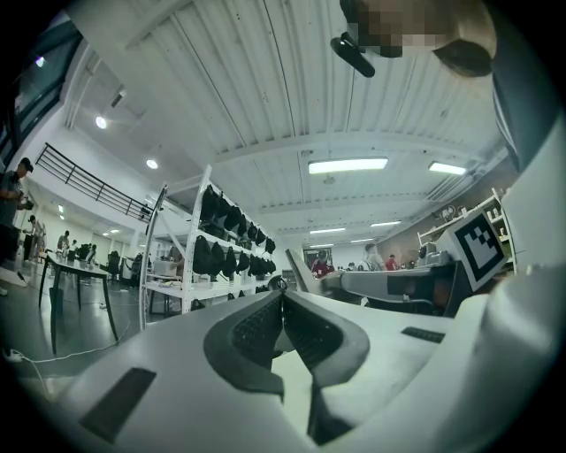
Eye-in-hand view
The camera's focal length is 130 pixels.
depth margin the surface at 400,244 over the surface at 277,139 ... 3.09 metres.
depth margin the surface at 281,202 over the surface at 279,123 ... 2.02 metres.
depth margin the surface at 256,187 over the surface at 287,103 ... 1.59 metres.
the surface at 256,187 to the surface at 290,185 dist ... 0.75 metres.
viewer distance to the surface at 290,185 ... 2.84 metres.
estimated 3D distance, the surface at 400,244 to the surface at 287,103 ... 6.72 metres.
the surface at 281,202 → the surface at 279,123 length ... 2.14 metres.
